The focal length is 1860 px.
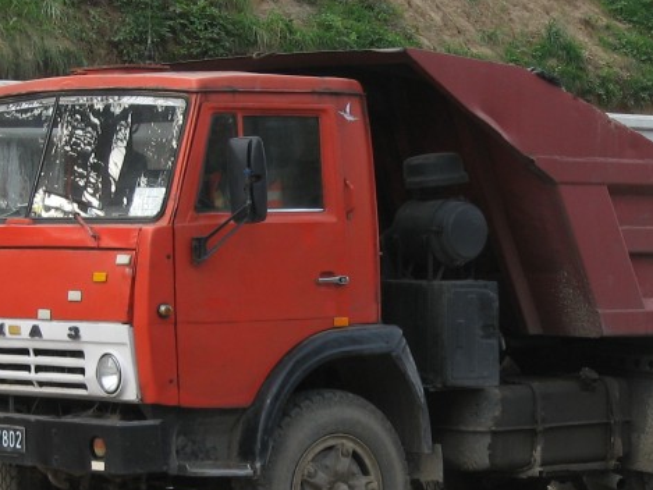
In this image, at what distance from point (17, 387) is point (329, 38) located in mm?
12974

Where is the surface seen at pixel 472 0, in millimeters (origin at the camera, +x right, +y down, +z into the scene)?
(2007, -3345, 25664)

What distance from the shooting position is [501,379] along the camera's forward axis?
37.9 feet

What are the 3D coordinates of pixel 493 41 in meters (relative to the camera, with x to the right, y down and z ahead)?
(2.22, -2.71, 24.83)

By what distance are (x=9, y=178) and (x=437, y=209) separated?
8.08ft

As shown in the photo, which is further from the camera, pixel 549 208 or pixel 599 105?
pixel 599 105

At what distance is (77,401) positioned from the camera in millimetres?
10081

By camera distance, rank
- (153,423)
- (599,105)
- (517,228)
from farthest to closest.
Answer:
(599,105) > (517,228) > (153,423)

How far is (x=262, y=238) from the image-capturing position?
10051 mm

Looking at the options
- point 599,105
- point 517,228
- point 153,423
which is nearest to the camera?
point 153,423

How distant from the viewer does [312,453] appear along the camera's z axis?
10.2 m

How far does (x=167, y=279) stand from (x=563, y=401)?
3.17 metres

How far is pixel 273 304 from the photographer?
10.1 metres

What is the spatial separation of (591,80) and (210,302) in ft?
51.4

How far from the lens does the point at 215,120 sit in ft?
33.0

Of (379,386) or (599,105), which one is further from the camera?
(599,105)

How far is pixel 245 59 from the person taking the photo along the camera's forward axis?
37.1 feet

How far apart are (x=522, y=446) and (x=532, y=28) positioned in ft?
48.8

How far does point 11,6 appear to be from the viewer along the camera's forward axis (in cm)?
2028

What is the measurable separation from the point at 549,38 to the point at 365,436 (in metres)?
15.5

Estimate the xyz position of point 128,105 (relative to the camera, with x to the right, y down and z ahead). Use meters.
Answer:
(-1.06, -0.75, 10.19)

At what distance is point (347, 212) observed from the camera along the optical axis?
10.5 meters
